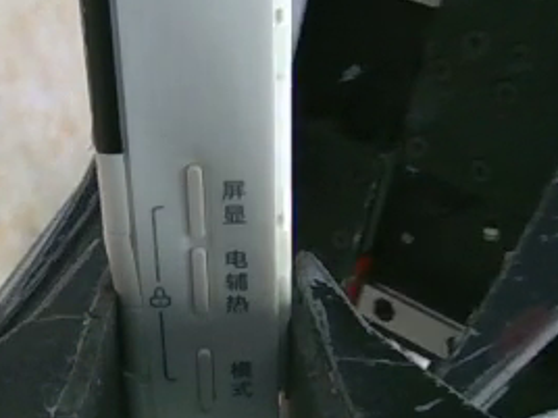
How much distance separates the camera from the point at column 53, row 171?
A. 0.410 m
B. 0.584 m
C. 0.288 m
B. 0.584 m

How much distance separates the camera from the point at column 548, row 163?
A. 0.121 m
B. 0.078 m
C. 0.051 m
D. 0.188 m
D. 0.188 m

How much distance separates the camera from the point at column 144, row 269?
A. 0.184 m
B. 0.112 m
B. 0.112 m

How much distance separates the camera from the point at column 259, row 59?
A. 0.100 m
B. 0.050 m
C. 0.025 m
A. 0.100 m

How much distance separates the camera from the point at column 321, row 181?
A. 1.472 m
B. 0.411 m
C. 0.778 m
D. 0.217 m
D. 0.217 m

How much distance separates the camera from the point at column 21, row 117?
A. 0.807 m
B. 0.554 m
B. 0.554 m

